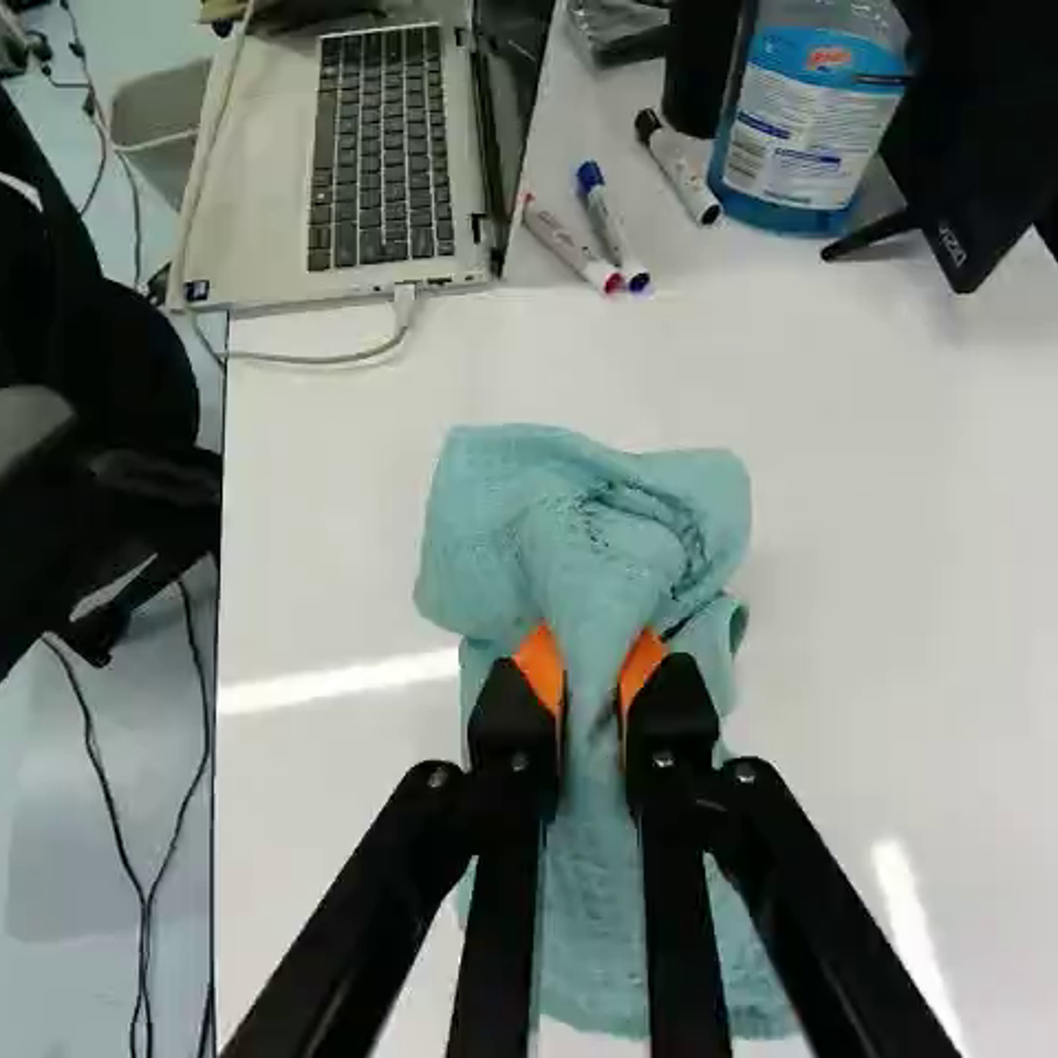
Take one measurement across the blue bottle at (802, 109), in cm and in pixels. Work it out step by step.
True size ~ 10.2 cm
Edges: (726, 92), (887, 128)
Apparent size = sqrt((887 - 726)**2 + (128 - 92)**2) = 165 px
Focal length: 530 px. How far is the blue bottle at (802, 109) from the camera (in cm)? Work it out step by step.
Depth = focal length * true size / apparent size = 530 * 10.2 / 165 = 32.8 cm
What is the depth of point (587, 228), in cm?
38.9
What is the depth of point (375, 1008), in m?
0.096
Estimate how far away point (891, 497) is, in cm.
31.9
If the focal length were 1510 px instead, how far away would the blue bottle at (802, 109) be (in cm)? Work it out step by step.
Depth = focal length * true size / apparent size = 1510 * 10.2 / 165 = 93.3 cm
